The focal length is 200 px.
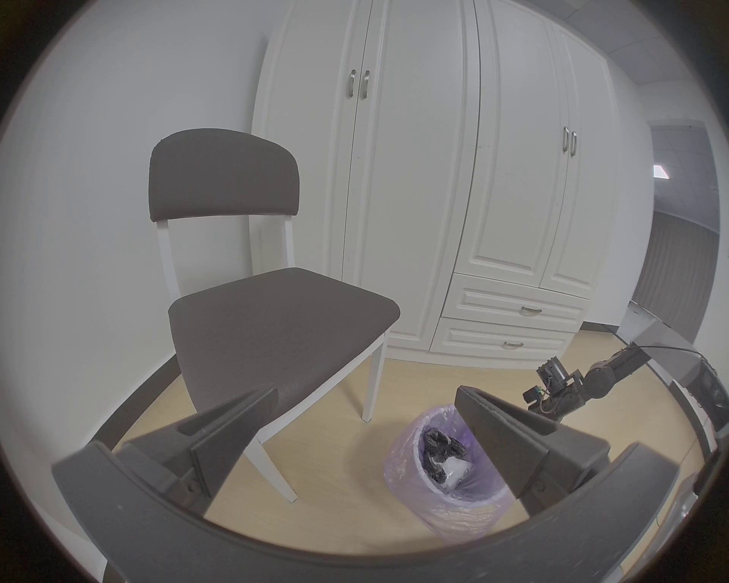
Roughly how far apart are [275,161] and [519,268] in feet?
2.902

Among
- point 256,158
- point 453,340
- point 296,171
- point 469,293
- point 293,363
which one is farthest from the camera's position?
point 453,340

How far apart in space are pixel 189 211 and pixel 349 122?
1.763 ft

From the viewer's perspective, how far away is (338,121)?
51.4 cm

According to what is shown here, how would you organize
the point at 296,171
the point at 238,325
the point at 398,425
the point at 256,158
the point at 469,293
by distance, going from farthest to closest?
the point at 469,293
the point at 398,425
the point at 296,171
the point at 256,158
the point at 238,325

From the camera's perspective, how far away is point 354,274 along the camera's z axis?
2.377 ft

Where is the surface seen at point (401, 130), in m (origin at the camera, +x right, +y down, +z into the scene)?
(0.120, -0.512, 0.508)

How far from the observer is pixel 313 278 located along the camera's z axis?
50.1 centimetres

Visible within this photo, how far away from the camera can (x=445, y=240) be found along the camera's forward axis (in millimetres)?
632

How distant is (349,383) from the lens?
2.398 ft

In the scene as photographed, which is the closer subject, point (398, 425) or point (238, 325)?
point (238, 325)

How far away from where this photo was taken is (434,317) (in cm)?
75.4

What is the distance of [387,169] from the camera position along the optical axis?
56.6 centimetres

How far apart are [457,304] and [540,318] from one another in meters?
0.429

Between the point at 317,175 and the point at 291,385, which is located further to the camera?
the point at 317,175

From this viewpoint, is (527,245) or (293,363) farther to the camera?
(527,245)

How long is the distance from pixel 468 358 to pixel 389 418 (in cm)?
47.3

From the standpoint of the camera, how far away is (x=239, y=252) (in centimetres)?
90.8

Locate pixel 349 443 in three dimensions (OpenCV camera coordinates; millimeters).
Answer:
(-45, 453, 500)

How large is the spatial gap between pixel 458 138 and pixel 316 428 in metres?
1.027

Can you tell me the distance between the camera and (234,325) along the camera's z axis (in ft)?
0.906

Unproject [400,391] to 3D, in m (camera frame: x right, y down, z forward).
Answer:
(0.144, 0.385, 0.713)

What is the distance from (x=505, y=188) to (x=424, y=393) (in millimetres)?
808
